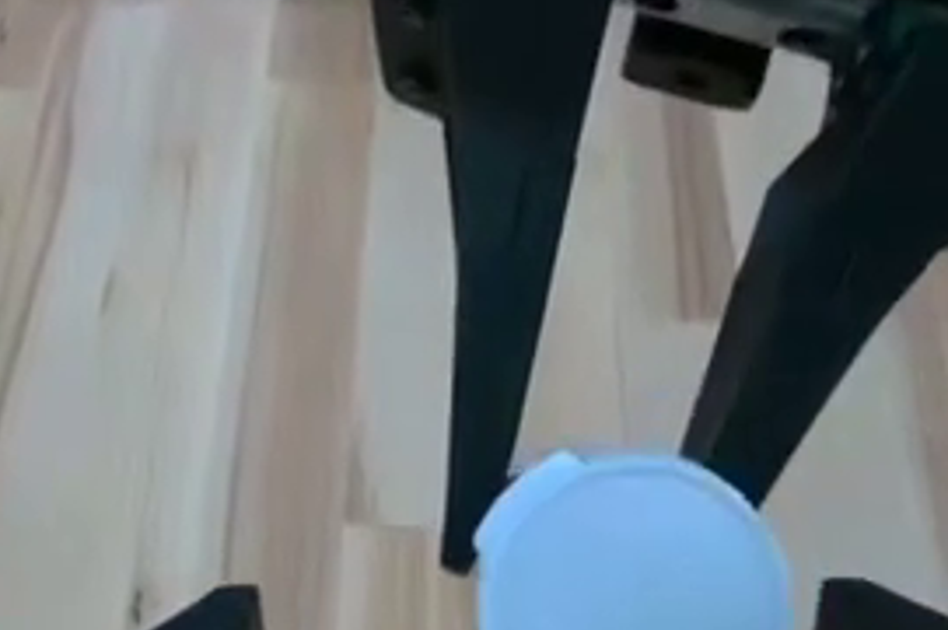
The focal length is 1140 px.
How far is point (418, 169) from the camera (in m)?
0.422
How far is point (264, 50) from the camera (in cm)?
45.5
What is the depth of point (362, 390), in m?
0.371
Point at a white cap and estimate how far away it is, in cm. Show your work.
Pixel: (634, 603)
Edges: (477, 609), (792, 609)
Size in pixels = 792 - 477 = 315 px
True size ≈ 2.6 cm
Depth = focal length · true size / size in pixels = 1140 · 2.6 / 315 = 9.4 cm
